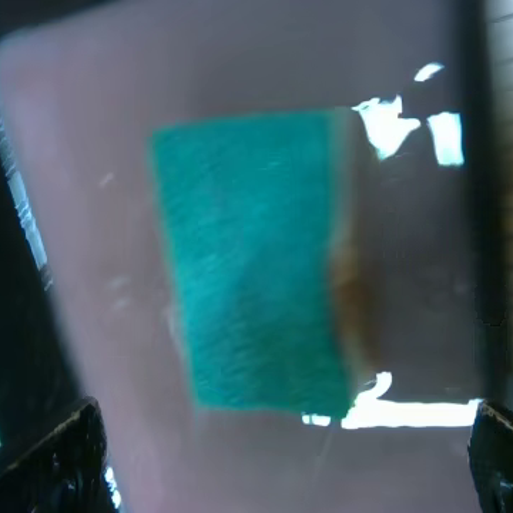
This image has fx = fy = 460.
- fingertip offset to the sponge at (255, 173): left: 0.01m, up: 0.04m, forward: 0.05m
